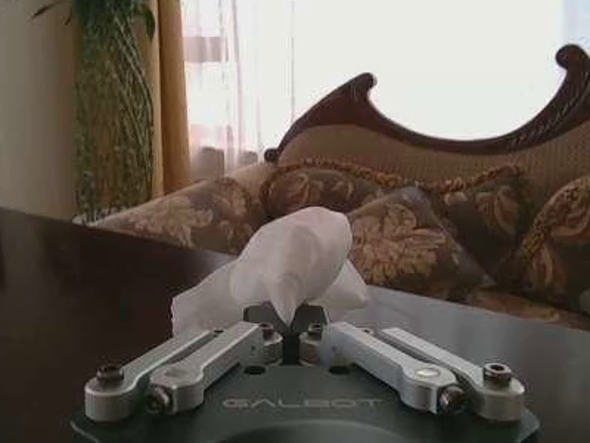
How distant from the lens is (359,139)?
1731 millimetres

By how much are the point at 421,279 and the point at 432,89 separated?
1.167 metres

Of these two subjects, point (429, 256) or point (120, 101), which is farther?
point (120, 101)

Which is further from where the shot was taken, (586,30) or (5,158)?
(5,158)

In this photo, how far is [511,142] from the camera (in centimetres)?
157.2

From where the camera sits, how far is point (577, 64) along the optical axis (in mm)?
1462

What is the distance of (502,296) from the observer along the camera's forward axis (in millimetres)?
1310

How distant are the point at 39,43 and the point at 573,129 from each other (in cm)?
227.6

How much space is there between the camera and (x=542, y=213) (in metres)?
1.348

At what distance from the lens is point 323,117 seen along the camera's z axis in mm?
1793

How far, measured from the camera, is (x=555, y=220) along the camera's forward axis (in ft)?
4.288

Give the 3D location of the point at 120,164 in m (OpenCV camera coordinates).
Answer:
(-0.666, -0.217, 2.155)

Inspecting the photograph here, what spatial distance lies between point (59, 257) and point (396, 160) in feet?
3.963

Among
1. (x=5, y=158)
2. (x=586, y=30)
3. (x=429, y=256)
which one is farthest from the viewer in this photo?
(x=5, y=158)

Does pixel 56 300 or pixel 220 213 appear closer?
pixel 56 300

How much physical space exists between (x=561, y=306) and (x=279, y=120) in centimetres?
154.2

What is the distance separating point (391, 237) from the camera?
1.352 meters

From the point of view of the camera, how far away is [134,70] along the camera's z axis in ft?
6.571

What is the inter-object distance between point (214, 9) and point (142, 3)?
2.014 ft

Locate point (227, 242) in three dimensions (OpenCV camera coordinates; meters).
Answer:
(-0.172, 0.053, 1.473)

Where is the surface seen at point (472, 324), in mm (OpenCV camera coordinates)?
(132, 76, 448)

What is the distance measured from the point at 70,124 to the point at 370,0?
1606 millimetres

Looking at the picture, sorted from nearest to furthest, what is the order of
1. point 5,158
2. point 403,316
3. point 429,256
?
point 403,316 → point 429,256 → point 5,158
